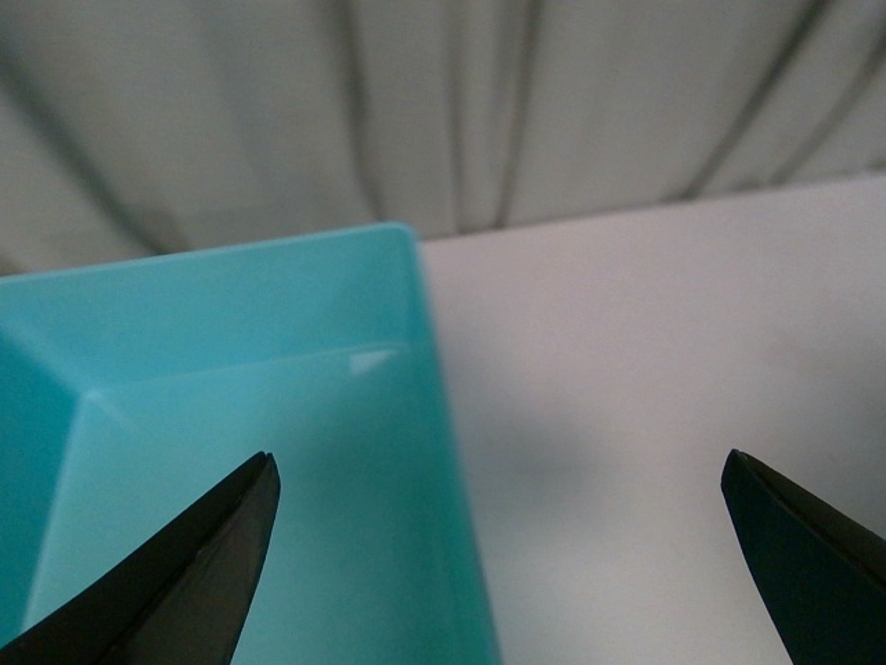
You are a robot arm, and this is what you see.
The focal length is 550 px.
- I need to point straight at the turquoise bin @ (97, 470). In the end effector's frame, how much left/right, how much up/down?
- left by 219 mm / down by 167 mm
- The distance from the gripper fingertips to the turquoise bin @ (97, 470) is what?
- 325 mm
